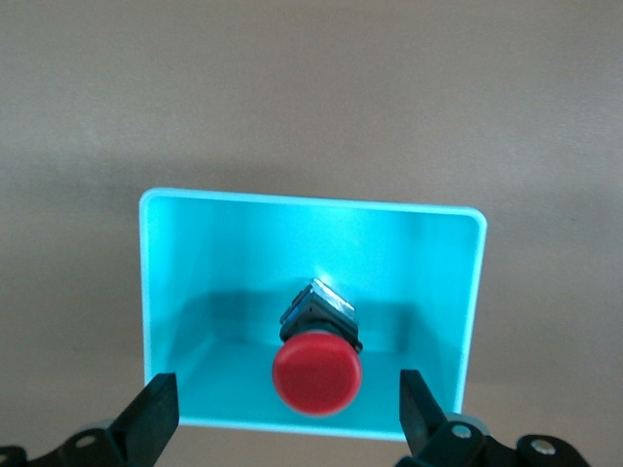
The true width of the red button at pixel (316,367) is 37mm.
